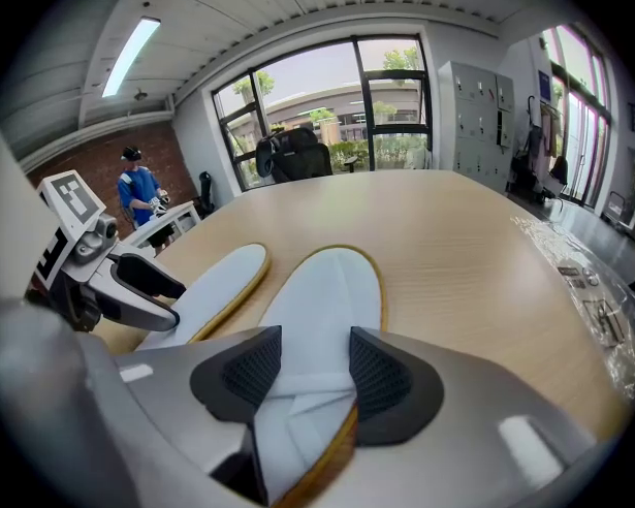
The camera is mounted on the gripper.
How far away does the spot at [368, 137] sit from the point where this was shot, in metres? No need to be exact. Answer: Around 1.86 m.
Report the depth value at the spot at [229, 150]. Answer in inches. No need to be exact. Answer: Around 94 in.
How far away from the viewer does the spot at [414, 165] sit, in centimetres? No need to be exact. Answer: Around 178 cm.
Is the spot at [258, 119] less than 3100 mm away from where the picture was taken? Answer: Yes.
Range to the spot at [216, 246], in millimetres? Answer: Around 277 mm.
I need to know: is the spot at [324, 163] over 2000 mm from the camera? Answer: No.
